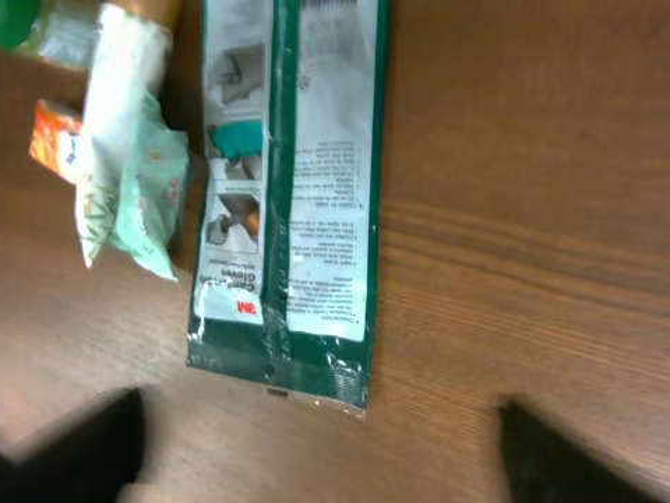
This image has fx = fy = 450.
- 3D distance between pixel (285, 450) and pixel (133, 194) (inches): 8.0
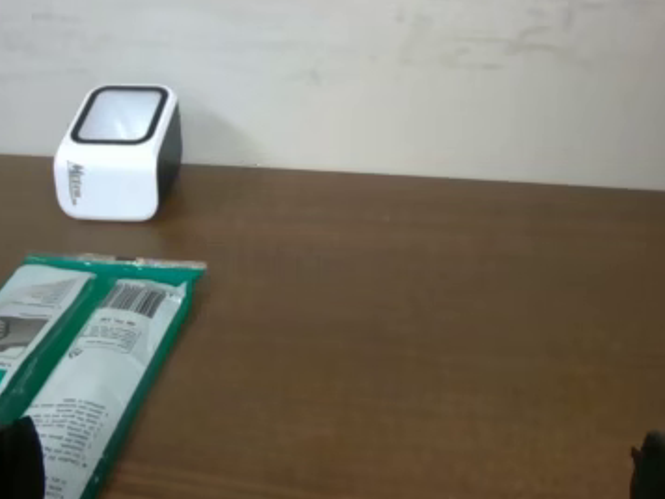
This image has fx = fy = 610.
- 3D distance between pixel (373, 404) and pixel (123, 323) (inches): 6.4
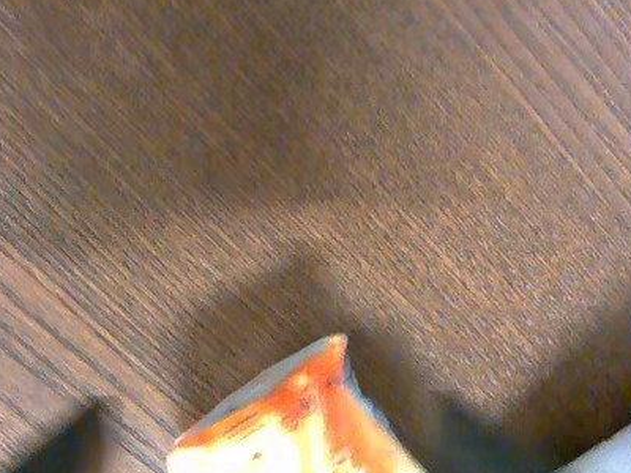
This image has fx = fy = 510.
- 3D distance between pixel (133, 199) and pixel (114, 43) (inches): 1.7
